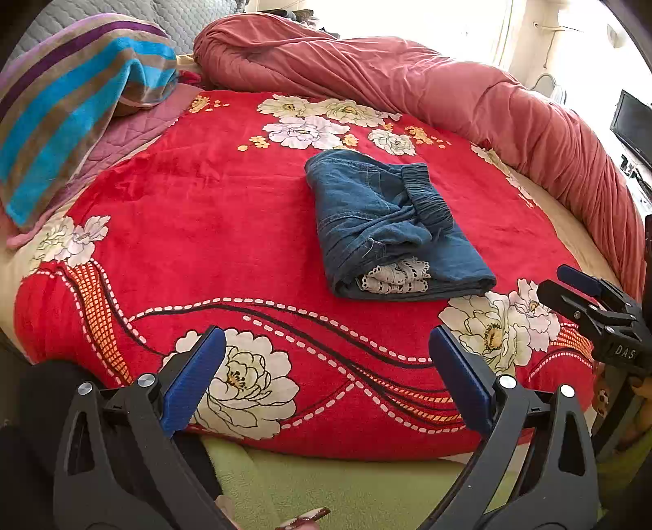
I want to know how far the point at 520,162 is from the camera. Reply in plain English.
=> The depth is 0.568 meters.
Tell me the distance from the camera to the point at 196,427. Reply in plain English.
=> Looks like 0.135 meters.
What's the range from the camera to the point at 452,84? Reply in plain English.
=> The camera is 0.521 meters from the point at 452,84.
